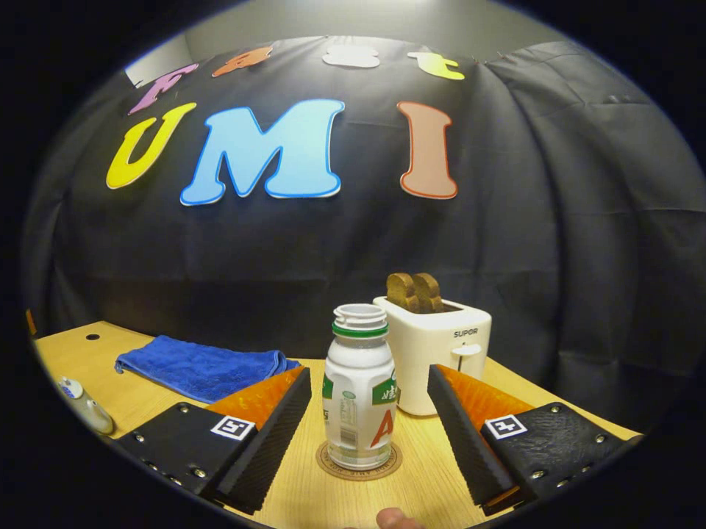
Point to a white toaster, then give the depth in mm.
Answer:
(437, 345), 236 mm

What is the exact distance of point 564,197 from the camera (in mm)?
369

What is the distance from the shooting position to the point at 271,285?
0.425 metres

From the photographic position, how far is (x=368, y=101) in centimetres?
44.8

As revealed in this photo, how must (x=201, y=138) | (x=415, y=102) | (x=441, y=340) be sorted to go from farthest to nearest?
(x=415, y=102), (x=201, y=138), (x=441, y=340)

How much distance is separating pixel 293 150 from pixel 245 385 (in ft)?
1.618

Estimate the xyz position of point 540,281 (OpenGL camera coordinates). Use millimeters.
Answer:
(436, -41, -419)

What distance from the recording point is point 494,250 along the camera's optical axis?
48.4cm

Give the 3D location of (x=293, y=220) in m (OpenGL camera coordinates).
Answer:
(-0.113, 0.094, -0.422)

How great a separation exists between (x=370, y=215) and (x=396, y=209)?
0.059 meters

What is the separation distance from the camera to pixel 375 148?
446 millimetres

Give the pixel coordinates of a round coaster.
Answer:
(360,475)

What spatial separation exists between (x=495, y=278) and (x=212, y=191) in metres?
0.665

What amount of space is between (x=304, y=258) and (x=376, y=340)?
31.2 centimetres

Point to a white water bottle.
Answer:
[357,389]

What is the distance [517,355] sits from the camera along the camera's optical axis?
439mm

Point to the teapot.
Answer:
(84, 404)

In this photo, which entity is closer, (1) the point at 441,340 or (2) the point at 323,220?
(1) the point at 441,340

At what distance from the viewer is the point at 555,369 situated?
351 mm

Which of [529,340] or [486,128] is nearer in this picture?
[529,340]

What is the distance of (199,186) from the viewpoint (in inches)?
15.38
